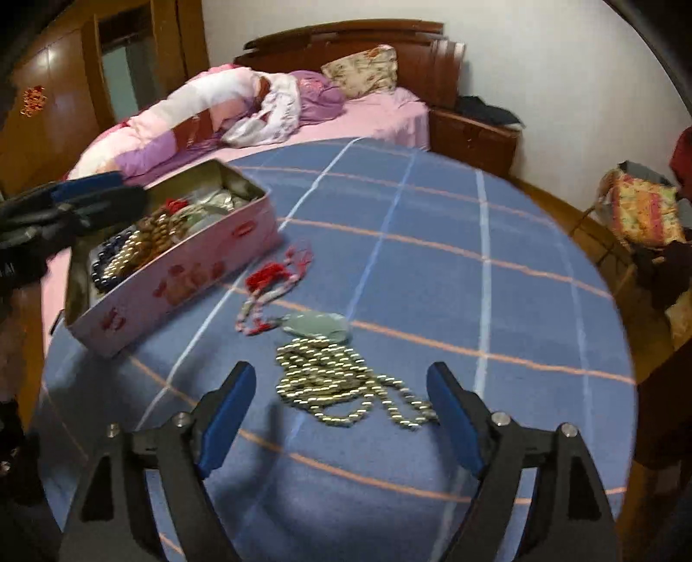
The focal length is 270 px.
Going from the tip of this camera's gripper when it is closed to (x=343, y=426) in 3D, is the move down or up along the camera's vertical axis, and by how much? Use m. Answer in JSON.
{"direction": "down", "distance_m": 0.032}

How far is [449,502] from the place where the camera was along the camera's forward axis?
0.306 feet

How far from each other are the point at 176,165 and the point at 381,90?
1.137 meters

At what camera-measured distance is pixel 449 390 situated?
86 millimetres

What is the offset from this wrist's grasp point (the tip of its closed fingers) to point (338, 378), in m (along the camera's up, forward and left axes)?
(-0.008, 0.010, 0.000)

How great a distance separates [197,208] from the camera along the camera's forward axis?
0.765ft

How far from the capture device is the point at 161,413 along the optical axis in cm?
12.7

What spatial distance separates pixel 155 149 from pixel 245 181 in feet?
2.517

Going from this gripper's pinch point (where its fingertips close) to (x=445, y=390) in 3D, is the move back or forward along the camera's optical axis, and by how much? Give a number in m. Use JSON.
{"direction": "back", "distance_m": 0.040}

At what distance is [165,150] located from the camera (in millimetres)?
662

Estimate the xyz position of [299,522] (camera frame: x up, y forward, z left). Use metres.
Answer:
(-0.110, 0.093, 0.019)

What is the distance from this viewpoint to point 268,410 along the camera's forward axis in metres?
0.133

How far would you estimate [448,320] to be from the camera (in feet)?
0.535

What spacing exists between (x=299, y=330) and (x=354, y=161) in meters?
0.239

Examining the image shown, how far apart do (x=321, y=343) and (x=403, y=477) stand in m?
0.089

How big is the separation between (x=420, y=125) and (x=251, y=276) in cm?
139.8

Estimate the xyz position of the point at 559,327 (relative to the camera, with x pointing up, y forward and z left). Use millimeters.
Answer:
(-24, 147, -166)

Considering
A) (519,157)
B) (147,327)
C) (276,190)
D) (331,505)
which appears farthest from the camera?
(519,157)

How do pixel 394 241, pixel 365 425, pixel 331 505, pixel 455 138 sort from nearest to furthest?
1. pixel 331 505
2. pixel 365 425
3. pixel 394 241
4. pixel 455 138

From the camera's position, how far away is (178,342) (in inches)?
6.32

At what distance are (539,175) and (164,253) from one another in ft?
6.772

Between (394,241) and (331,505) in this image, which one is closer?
(331,505)

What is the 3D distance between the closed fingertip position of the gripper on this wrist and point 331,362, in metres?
0.017

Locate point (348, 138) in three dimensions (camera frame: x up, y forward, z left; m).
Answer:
(0.239, 0.354, -0.017)

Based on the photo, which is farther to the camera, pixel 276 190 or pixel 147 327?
pixel 276 190

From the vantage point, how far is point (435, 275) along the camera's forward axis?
18.7 cm

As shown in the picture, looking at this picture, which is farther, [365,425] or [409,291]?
[409,291]
